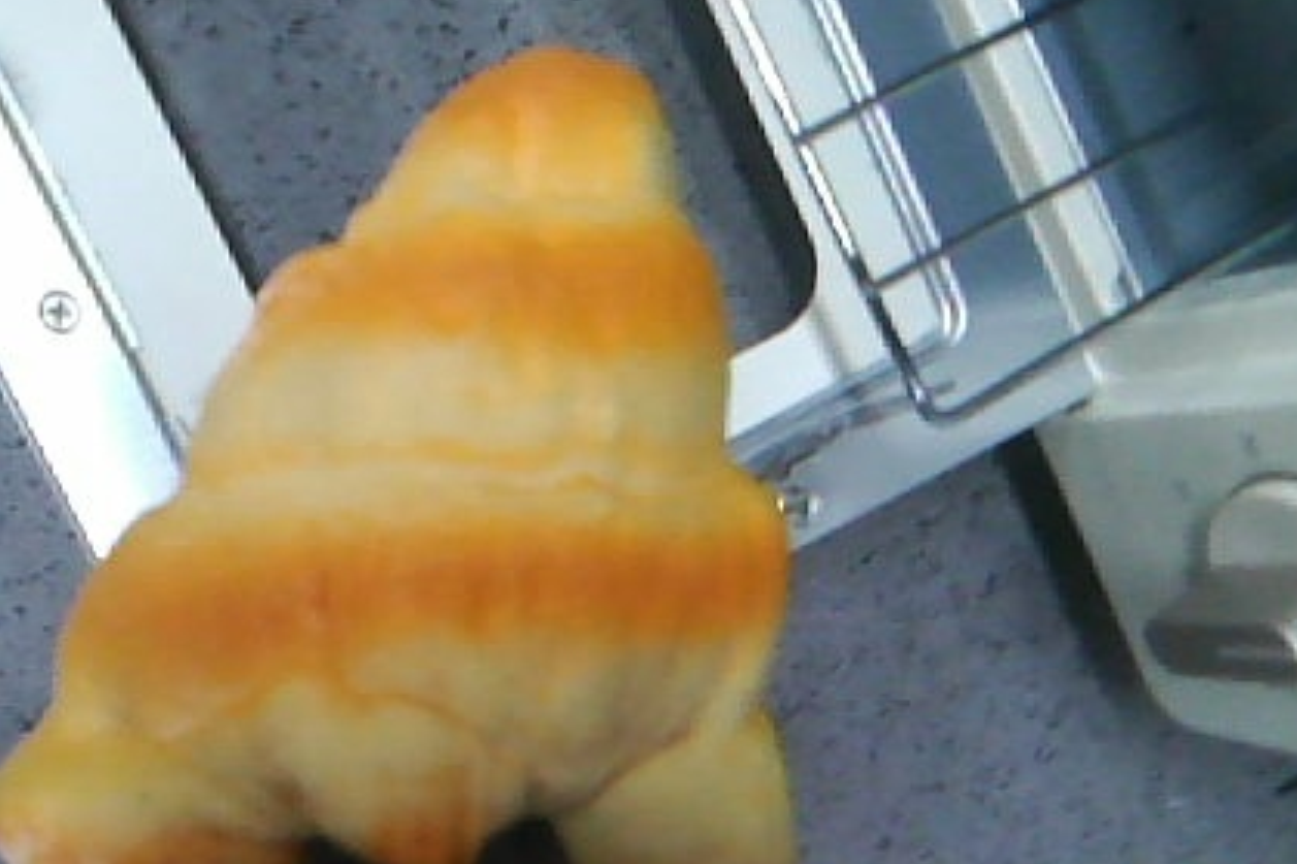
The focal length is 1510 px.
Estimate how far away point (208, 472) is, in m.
0.119
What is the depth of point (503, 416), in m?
0.109
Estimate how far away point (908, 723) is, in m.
0.297
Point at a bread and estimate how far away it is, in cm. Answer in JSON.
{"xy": [456, 583], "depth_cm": 10.6}
